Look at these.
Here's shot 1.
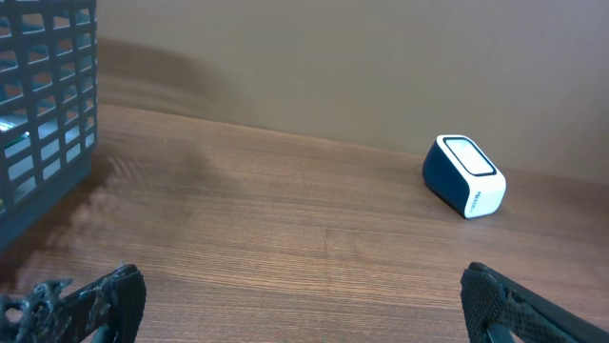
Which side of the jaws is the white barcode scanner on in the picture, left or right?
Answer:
right
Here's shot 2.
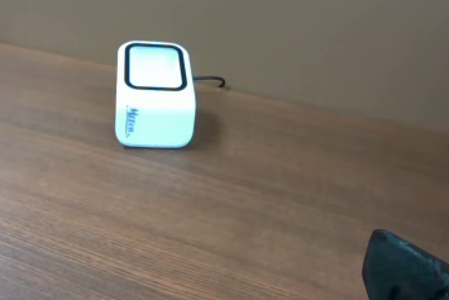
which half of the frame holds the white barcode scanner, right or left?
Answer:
left
